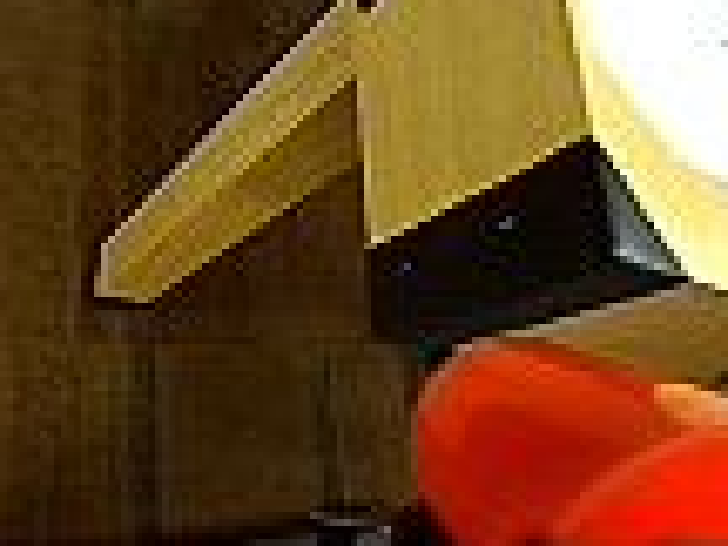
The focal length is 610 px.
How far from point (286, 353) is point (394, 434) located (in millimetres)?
272

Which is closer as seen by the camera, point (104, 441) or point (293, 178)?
point (293, 178)

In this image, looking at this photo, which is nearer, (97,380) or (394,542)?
(394,542)

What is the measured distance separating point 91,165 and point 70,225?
0.371ft

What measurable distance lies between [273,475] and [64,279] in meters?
0.450

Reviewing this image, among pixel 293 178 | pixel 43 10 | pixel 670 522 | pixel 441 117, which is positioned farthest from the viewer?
pixel 43 10

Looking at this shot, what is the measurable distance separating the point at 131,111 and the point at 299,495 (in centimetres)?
71.3

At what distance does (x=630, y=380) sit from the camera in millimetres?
122

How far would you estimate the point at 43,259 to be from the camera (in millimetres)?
873

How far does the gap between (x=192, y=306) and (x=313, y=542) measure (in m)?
0.429

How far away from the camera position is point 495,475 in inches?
4.36

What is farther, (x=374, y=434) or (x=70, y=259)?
(x=374, y=434)

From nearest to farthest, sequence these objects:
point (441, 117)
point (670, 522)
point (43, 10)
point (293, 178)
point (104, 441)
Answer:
point (670, 522) → point (441, 117) → point (293, 178) → point (104, 441) → point (43, 10)

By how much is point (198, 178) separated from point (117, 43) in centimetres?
58.5

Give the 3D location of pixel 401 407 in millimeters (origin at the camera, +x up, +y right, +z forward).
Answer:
(-264, 72, 1203)

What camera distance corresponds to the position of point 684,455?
0.105 metres

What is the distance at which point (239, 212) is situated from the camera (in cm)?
62.5

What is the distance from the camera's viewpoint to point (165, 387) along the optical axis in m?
0.928

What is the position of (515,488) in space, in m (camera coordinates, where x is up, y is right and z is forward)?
(-0.037, 0.026, 0.105)

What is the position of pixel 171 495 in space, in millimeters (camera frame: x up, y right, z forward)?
(-327, -282, 887)

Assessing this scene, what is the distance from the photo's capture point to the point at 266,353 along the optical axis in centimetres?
105.7

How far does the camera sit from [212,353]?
3.266 ft

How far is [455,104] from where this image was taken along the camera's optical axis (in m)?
0.285
